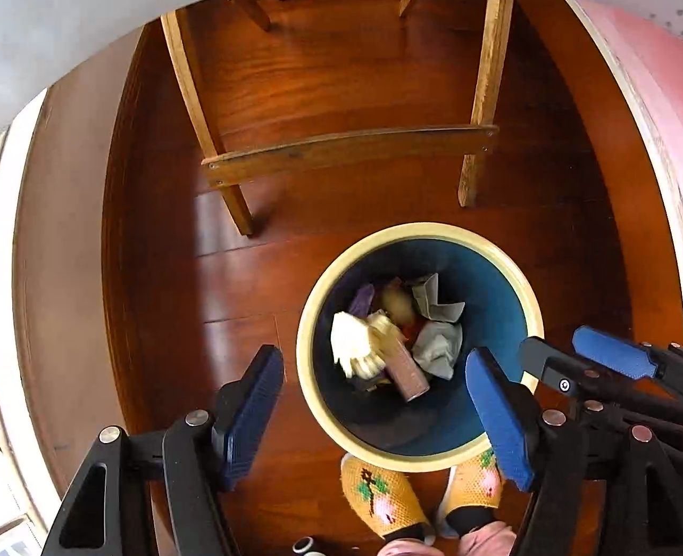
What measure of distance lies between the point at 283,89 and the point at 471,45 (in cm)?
46.4

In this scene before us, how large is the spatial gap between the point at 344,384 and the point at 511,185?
0.476 m

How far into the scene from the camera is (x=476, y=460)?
469 mm

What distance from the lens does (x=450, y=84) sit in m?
0.588

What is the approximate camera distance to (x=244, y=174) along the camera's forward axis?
43.1 cm

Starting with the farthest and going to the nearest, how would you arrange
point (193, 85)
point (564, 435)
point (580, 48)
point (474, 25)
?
point (474, 25) > point (580, 48) > point (193, 85) > point (564, 435)

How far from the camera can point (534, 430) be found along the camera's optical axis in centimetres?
6.8

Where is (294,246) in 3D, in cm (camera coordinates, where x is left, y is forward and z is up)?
(8.3, 57.3, 5.4)

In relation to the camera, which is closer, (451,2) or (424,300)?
(424,300)

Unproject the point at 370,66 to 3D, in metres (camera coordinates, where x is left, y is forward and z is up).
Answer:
(-0.052, 0.600, 0.457)

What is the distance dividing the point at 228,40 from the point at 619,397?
92.6cm

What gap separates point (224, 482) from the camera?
0.219 feet

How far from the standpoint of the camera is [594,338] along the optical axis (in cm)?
14.7

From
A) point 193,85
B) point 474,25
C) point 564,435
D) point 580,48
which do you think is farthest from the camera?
point 474,25

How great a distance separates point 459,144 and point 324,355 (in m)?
0.340

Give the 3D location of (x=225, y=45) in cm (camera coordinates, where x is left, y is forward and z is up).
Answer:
(30.7, 62.5, 57.0)

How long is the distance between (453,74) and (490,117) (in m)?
0.297

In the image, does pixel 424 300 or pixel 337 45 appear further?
pixel 337 45

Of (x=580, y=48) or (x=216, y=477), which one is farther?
(x=580, y=48)

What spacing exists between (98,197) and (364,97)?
1.861ft

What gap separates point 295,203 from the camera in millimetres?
578

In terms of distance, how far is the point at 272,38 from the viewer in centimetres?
61.9

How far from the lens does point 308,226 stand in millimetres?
574
